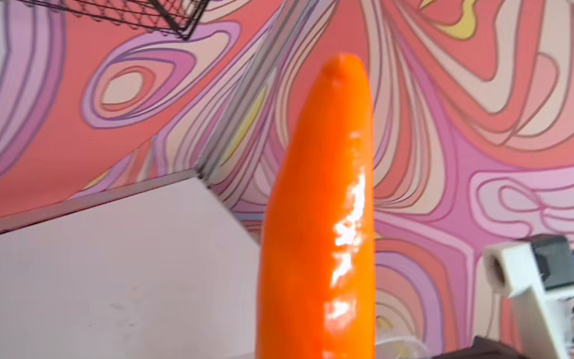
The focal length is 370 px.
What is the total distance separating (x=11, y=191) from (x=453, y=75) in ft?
2.152

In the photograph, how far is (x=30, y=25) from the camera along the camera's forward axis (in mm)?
405

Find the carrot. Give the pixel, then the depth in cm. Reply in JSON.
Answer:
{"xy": [318, 248], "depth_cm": 7.0}

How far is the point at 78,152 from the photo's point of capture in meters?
0.561

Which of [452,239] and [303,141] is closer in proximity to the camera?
[303,141]

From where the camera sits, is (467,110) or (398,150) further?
(398,150)

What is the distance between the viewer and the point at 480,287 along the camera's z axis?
612 millimetres

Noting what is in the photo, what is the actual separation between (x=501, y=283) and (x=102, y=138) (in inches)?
21.80

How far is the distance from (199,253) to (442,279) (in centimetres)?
43.3

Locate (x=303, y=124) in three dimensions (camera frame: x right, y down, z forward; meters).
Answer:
(0.004, -0.010, 0.078)

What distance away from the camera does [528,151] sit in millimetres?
547

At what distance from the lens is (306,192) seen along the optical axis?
2.86 inches

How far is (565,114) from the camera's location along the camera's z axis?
1.697 ft

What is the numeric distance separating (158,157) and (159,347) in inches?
13.38

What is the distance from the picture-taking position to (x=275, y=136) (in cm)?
76.7

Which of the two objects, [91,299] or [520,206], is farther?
[520,206]

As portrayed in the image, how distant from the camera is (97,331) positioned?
1.537 ft

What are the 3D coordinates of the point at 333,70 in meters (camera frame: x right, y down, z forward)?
(0.010, -0.021, 0.079)
